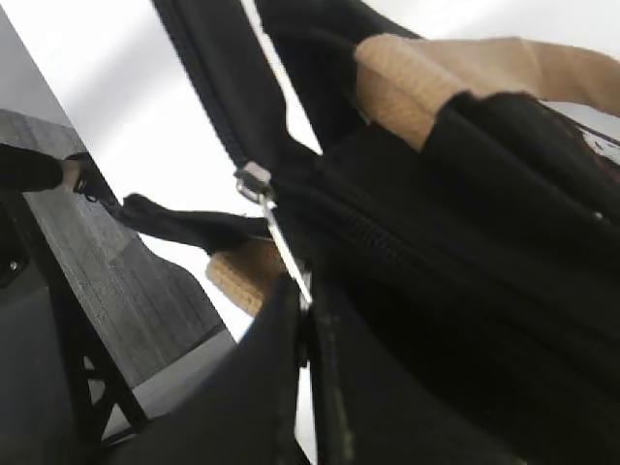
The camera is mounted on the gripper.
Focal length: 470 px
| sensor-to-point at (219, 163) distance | 36.9 cm |
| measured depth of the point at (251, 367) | 7.8 cm |
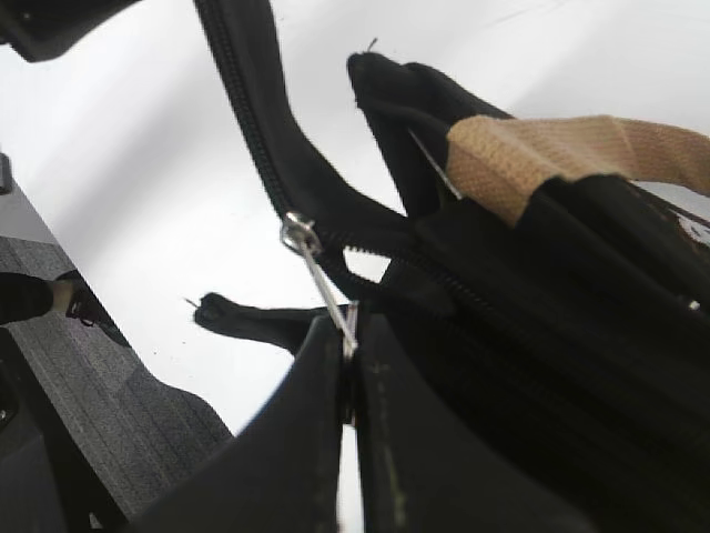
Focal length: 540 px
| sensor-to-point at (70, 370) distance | 145.4 cm |
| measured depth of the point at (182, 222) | 40.7 cm |
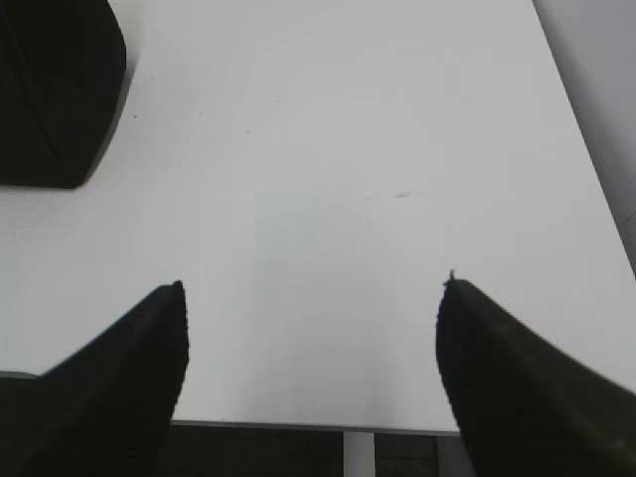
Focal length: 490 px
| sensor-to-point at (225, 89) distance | 43.8 cm |
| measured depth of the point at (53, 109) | 32.4 cm |
